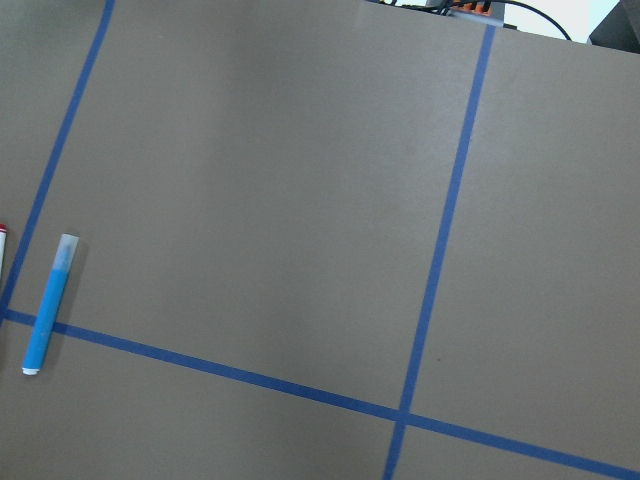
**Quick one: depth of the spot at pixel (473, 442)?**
40.9 centimetres

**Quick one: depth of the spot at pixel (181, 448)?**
41.5 centimetres

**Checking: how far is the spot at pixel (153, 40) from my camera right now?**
49.0 centimetres

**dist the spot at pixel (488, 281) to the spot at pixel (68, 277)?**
40.2 centimetres

